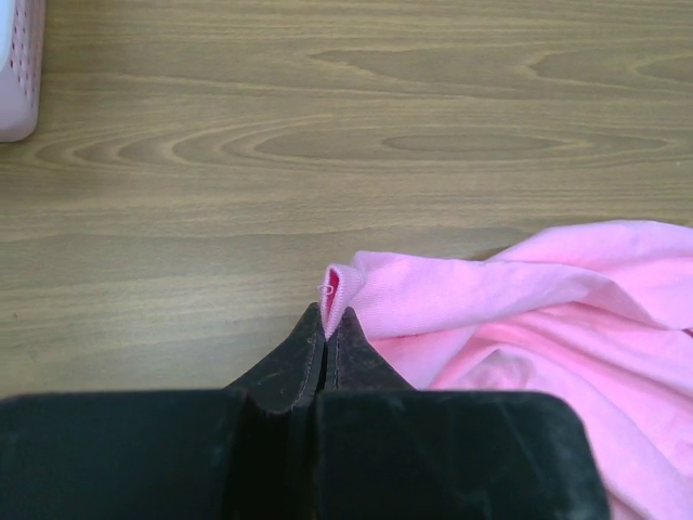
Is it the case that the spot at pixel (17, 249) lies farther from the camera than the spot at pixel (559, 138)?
nope
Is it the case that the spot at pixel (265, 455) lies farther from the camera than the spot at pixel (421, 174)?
nope
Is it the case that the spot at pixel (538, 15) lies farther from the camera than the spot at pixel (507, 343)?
yep
